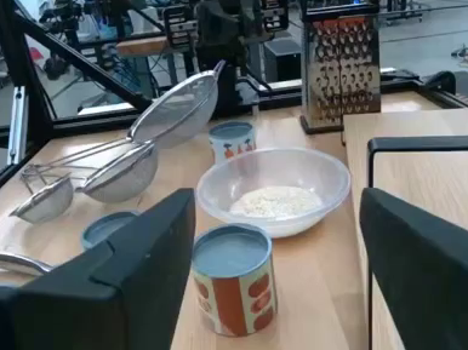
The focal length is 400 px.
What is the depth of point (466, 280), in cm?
6.5
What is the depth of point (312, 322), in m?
0.29
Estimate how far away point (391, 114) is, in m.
0.55
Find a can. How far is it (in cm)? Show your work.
Position in the image: (232, 247)
Edges: (228, 224), (240, 336)
Span in the image = sqrt((240 - 228)^2 + (336 - 224)^2) = 113 px
True span: about 8.3 cm
Depth = focal length * true span / span in the image = 400 * 8.3 / 113 = 29.4 cm
